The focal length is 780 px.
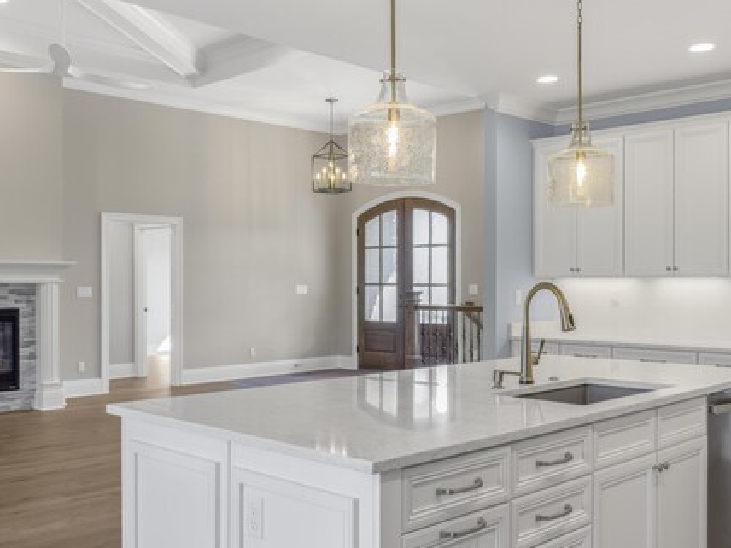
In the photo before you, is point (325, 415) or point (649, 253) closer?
point (325, 415)

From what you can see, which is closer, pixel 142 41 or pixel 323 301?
pixel 142 41

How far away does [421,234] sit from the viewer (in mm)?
9538

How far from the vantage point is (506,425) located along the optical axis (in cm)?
231

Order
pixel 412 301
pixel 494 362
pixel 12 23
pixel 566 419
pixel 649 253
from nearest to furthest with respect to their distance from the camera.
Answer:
pixel 566 419, pixel 494 362, pixel 649 253, pixel 12 23, pixel 412 301

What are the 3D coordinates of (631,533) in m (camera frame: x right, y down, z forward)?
(0.96, 0.94, 2.78)

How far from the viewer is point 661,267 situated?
5.81 m

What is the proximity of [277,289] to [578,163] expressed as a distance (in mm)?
6798

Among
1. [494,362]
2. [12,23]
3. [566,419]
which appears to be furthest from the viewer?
[12,23]

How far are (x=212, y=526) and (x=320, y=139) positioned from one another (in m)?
8.37

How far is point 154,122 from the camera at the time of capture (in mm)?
8657

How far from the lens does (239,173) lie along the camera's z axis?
31.1ft

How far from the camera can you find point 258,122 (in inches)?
377

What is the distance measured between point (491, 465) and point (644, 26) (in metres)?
3.39

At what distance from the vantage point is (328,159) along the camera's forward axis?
974 cm

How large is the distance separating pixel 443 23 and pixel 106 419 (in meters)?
4.61

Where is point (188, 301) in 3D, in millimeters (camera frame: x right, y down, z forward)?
(-2039, 316, 9010)

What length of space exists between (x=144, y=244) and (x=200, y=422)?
8762 millimetres

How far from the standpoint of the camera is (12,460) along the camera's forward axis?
5504 millimetres

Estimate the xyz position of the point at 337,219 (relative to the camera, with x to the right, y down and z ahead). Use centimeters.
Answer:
(-38, -74, 1055)

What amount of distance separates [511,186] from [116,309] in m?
6.17

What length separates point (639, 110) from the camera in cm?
623

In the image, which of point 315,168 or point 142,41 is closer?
point 142,41
